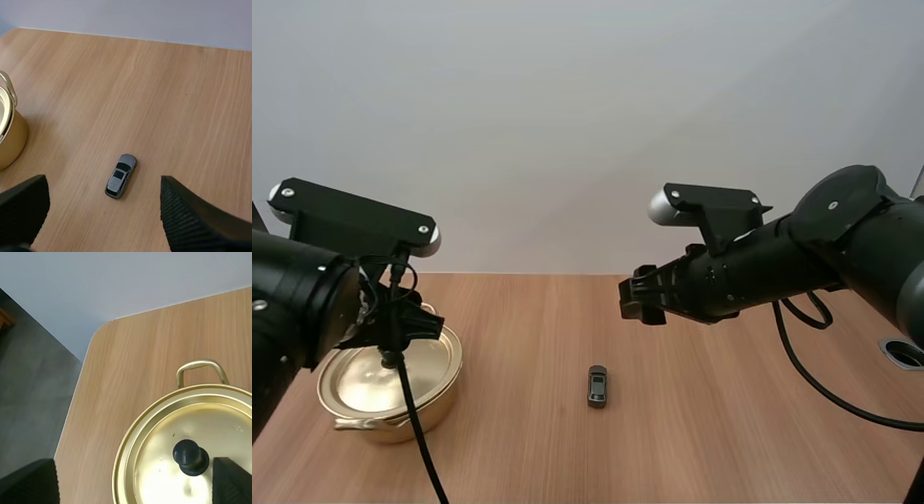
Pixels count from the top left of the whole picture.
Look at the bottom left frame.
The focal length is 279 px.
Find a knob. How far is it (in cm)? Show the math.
Position in the image: (190, 455)
Opposite edges: (176, 443), (204, 471)
Size in the image = sqrt((204 - 176)**2 + (471 - 443)**2) = 40 px
Actual size ~ 3.3 cm
Depth = focal length * actual size / size in the image = 279 * 3.3 / 40 = 23.0 cm
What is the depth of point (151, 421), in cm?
28.8
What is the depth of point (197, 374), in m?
0.392
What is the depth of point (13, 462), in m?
1.478
